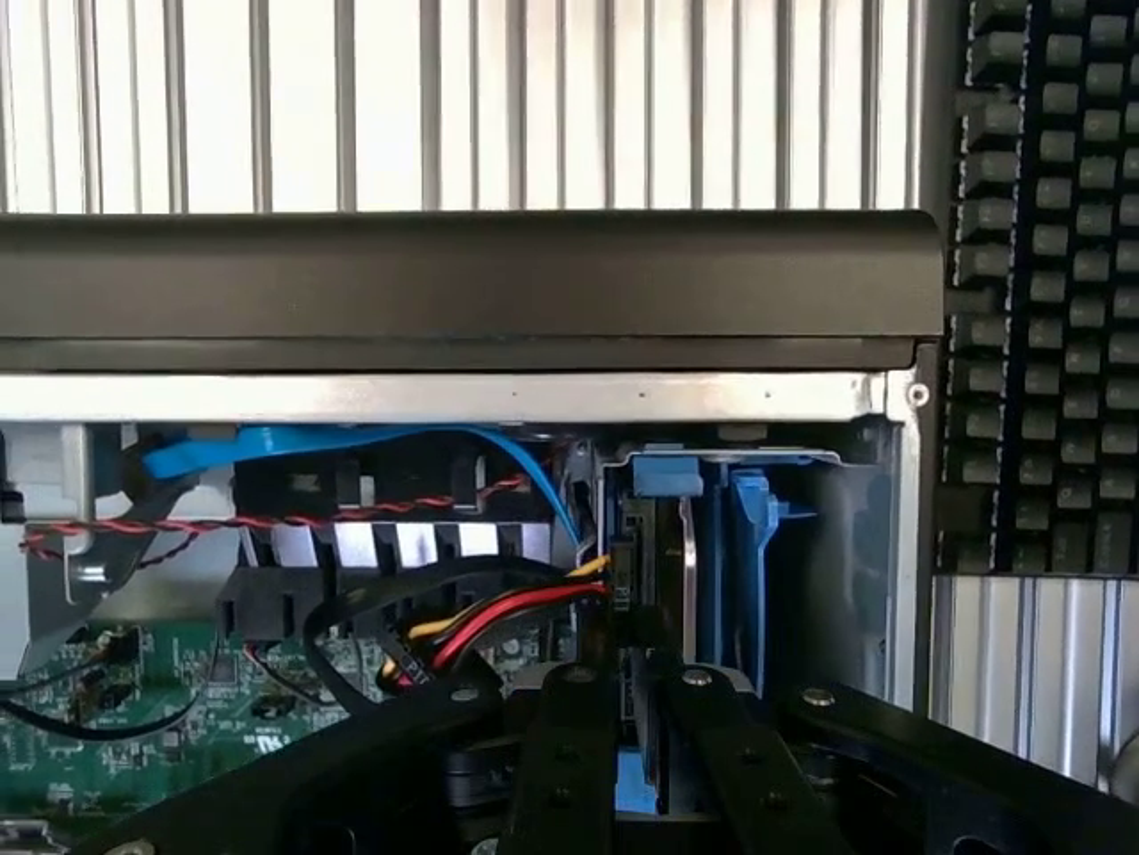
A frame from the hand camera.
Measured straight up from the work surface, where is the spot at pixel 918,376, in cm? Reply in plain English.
It's 17.5 cm up.
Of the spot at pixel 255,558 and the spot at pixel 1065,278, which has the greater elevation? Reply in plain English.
The spot at pixel 255,558 is higher.
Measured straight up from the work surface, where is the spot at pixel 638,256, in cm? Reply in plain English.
Its height is 17.5 cm.
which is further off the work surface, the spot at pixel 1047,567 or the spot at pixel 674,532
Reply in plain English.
It's the spot at pixel 674,532.
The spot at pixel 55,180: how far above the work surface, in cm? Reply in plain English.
Its height is 0.0 cm.
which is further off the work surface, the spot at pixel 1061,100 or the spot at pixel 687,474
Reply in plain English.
It's the spot at pixel 687,474.
